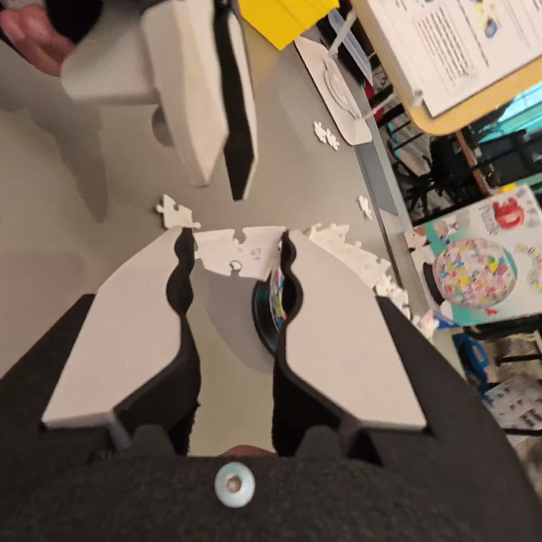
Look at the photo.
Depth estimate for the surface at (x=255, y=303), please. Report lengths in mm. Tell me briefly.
The distance from the camera to the surface at (x=255, y=303) is 286 millimetres.

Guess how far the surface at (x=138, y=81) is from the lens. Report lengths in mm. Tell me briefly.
The surface at (x=138, y=81) appears at a camera distance of 107 millimetres.

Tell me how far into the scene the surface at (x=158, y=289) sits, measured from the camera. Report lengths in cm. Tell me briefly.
The surface at (x=158, y=289) has a depth from the camera of 9.0 centimetres.

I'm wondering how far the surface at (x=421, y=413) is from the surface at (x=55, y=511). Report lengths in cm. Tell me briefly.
The surface at (x=55, y=511) and the surface at (x=421, y=413) are 6.4 centimetres apart.

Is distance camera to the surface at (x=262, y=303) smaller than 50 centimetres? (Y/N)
Y

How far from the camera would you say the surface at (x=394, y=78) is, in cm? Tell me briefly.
From where the picture was taken, the surface at (x=394, y=78) is about 51.0 centimetres away.

